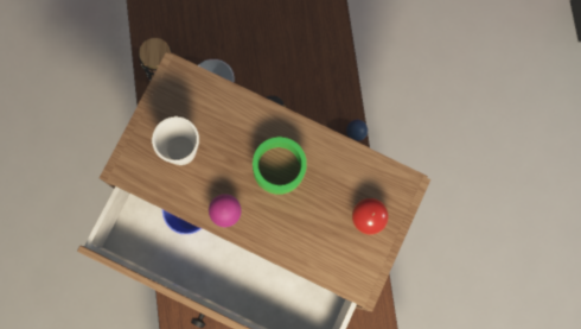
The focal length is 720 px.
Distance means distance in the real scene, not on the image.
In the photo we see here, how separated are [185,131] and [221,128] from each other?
0.238ft

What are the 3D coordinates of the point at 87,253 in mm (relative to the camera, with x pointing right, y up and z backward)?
(-356, -156, -1248)

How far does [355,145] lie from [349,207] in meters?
0.112

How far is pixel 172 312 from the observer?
1.810 metres

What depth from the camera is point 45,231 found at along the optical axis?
259.6cm

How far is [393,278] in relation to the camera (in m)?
2.635

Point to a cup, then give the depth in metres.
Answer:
(176,140), 1.269 metres

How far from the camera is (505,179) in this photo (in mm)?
2720

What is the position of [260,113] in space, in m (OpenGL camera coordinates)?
(-0.055, 0.092, -1.290)

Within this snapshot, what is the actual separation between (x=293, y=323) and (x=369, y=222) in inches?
11.45

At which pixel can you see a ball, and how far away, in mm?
[224, 210], 1200 mm

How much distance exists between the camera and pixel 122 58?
2.719 meters

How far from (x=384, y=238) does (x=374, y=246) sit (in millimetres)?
24

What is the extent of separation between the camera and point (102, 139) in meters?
2.663

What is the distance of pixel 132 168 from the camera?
126.1cm

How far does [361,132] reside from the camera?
186.0 centimetres
